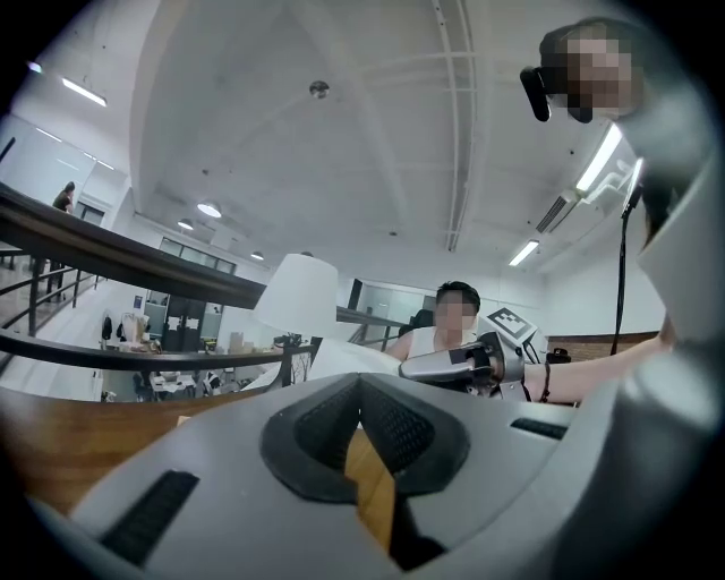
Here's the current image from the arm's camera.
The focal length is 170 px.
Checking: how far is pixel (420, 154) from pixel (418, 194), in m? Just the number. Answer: 0.865
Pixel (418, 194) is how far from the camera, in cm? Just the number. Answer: 289.9
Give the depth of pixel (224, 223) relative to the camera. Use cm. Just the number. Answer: 426.5
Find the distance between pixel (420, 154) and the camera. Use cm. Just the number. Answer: 208.4
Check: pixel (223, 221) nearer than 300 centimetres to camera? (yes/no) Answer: no
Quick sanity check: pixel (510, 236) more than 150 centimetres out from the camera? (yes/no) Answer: yes
